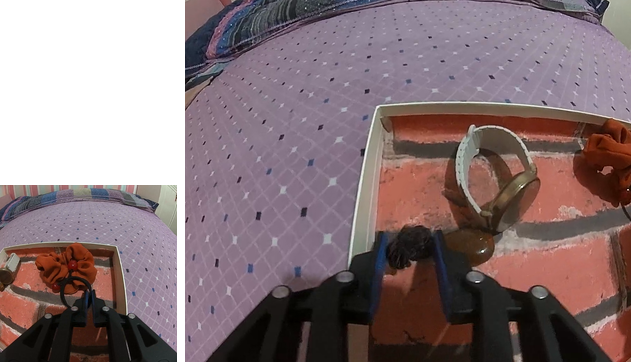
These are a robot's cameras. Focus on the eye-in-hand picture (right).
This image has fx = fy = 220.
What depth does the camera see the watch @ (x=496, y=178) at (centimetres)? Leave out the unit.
16

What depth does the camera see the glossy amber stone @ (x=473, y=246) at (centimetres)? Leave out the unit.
13

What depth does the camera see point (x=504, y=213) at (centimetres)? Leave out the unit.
12

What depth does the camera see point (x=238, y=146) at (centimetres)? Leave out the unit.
23

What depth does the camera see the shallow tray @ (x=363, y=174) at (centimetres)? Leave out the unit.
13

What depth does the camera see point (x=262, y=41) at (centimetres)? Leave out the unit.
56

